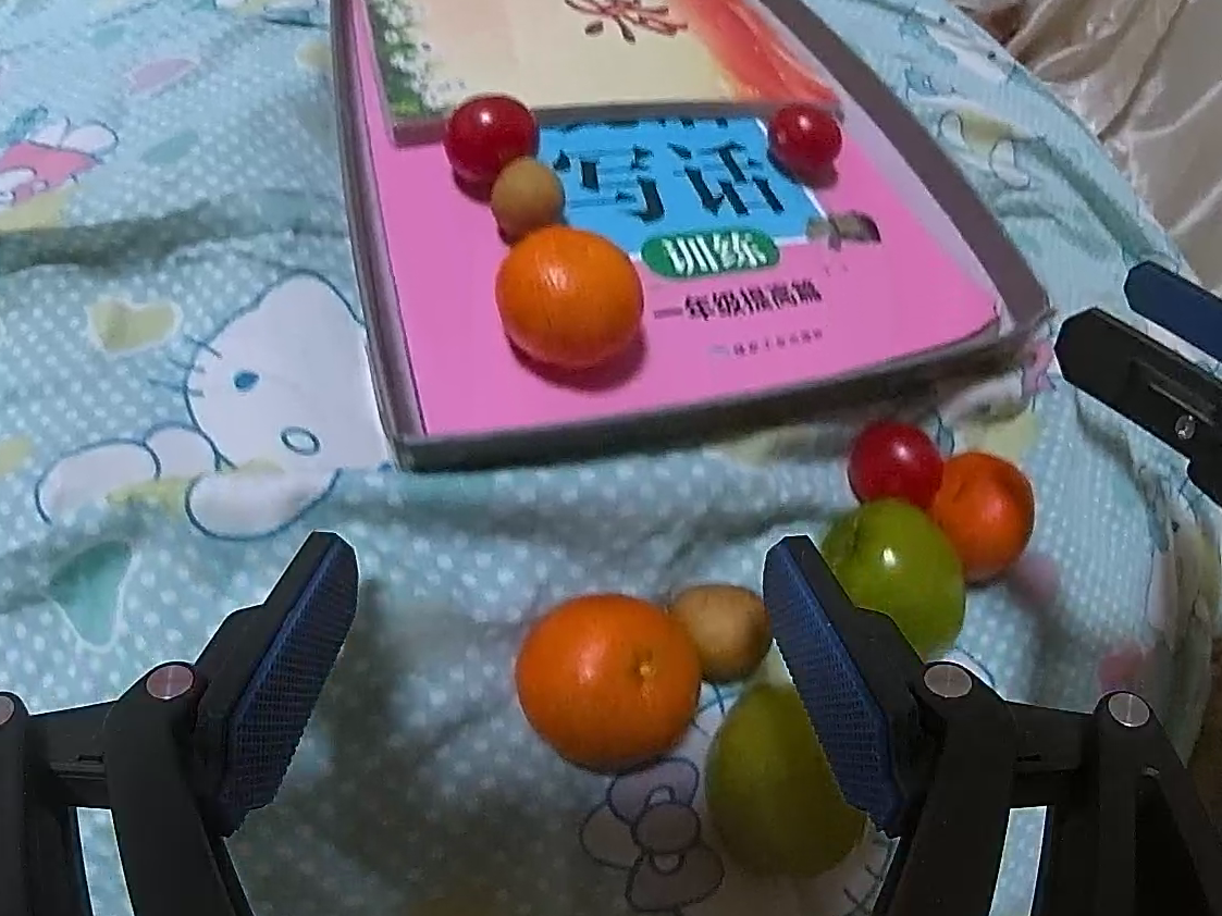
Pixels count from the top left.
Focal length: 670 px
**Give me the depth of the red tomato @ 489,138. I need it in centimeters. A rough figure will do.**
~20 centimeters

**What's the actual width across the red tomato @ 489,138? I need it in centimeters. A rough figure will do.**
~3 centimeters

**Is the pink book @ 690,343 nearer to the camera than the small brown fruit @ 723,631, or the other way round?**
The small brown fruit

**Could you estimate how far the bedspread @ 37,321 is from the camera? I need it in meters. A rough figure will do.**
~0.16 meters

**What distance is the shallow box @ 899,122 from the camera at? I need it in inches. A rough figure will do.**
~10 inches

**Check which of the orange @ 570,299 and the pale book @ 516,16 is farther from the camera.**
The pale book

